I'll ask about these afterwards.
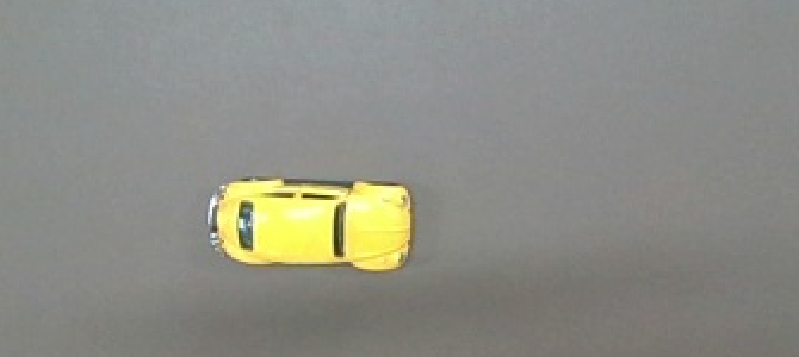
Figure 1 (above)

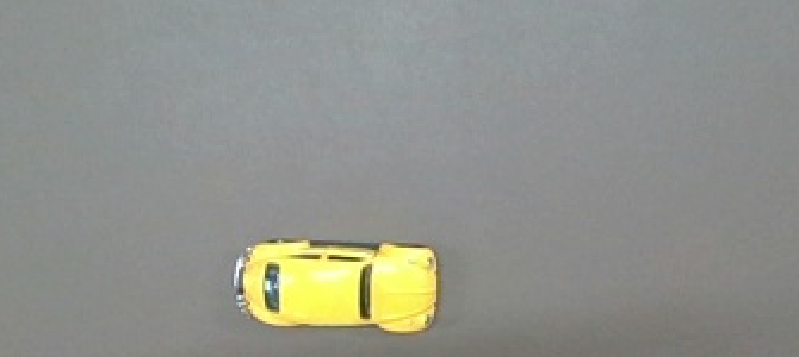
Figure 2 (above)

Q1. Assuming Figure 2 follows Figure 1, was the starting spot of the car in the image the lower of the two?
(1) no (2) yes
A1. (1)

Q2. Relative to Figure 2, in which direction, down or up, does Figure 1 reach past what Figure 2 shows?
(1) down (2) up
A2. (1)

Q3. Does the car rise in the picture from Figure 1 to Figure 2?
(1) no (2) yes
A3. (1)

